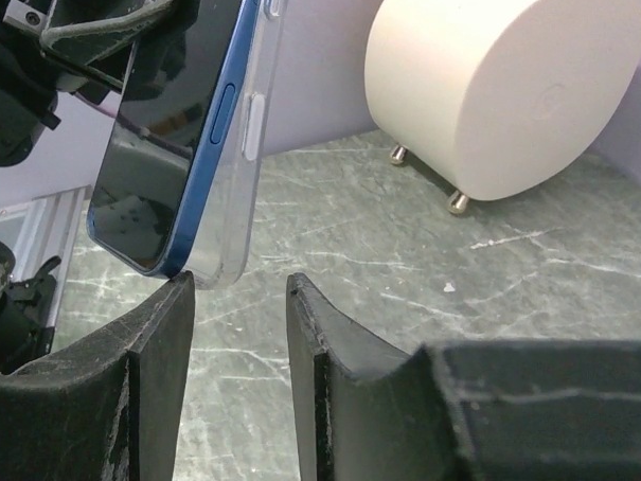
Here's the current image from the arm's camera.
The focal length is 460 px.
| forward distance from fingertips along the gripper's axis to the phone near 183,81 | 1.8 inches |
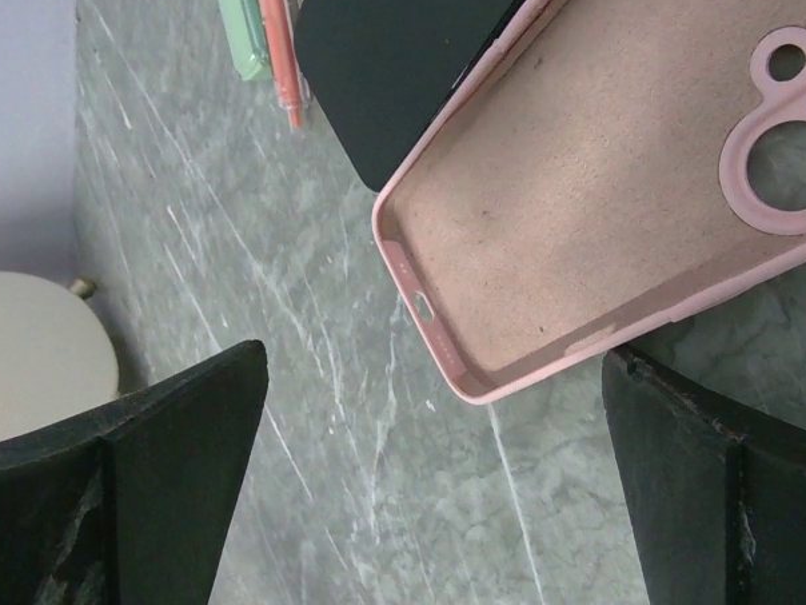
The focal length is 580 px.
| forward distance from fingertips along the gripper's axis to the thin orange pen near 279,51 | 4.7 inches |
